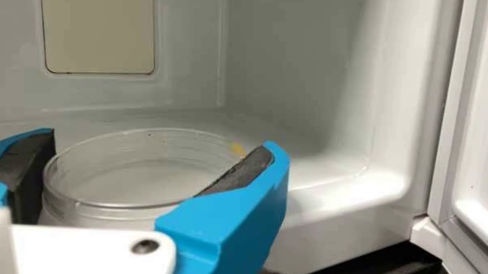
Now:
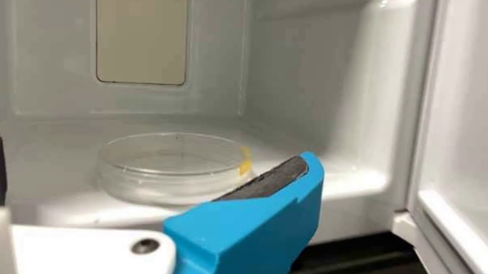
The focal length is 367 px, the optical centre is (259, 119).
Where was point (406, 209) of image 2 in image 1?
[426, 214]
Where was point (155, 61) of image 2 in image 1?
[117, 47]
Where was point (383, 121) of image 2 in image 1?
[399, 112]
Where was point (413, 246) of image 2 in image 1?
[439, 259]
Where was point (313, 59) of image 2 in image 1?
[306, 39]
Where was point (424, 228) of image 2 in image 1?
[456, 239]
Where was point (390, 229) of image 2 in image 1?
[409, 239]
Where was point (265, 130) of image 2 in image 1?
[249, 122]
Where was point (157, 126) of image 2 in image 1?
[124, 123]
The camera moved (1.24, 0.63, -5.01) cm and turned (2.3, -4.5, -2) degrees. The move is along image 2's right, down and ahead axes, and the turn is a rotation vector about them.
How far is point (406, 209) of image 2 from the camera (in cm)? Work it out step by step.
Same point in image 1: (426, 214)
Lens distortion: small
Corrected for the turn = (426, 214) rotated by (-2.3, 4.5, 2) degrees = (461, 241)
Shift in x = 461 − 406 = 55 px
Pixels from centre = 461 − 259 = 202 px
Depth = (focal length × move right − pixels from centre × move ahead) / shift = (367 × 1.24 − 202 × (-5.01)) / 55 = (455.08 − (-1012.02)) / 55 = 1467.1 / 55 = 26.7 cm
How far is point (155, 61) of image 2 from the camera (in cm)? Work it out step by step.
Same point in image 1: (117, 47)
Lens distortion: small
Corrected for the turn = (117, 47) rotated by (-2.3, 4.5, 2) degrees = (152, 60)
Shift in x = 152 − 155 = -3 px, too small to triangulate
Estimated depth ≈ 44.5 cm
